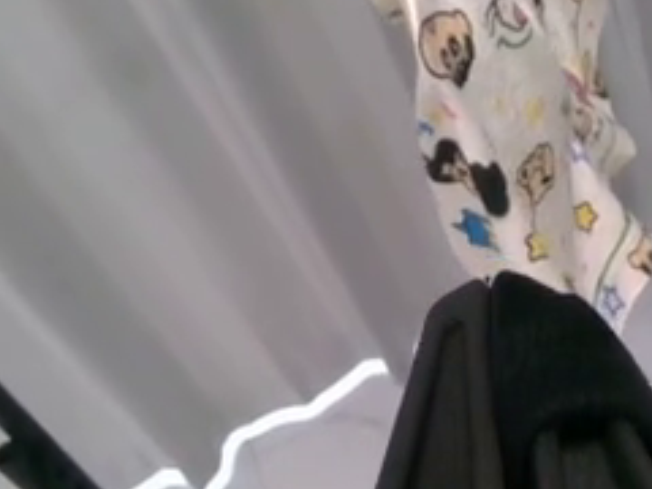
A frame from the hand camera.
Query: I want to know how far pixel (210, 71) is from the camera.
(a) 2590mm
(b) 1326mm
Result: (b) 1326mm
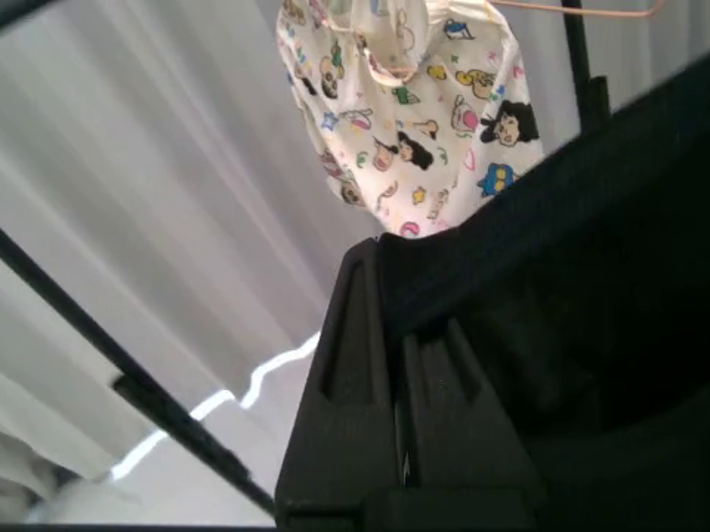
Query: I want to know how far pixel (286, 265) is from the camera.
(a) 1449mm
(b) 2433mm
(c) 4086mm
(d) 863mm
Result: (a) 1449mm
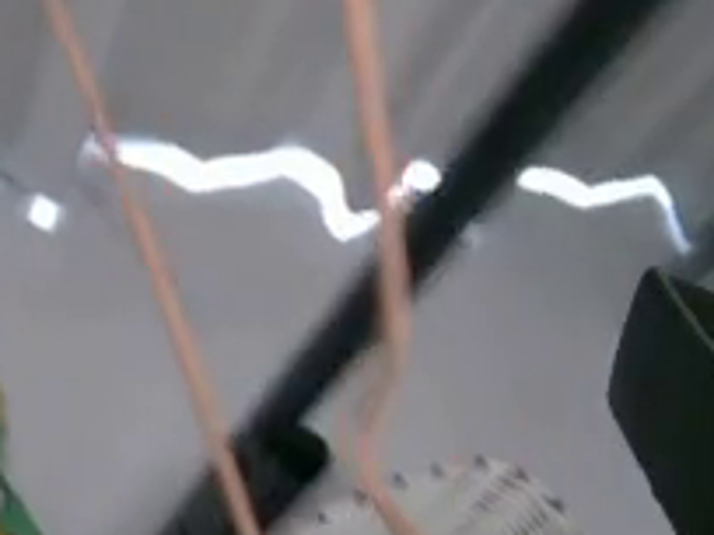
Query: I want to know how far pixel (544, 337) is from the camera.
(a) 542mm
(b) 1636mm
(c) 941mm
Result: (b) 1636mm
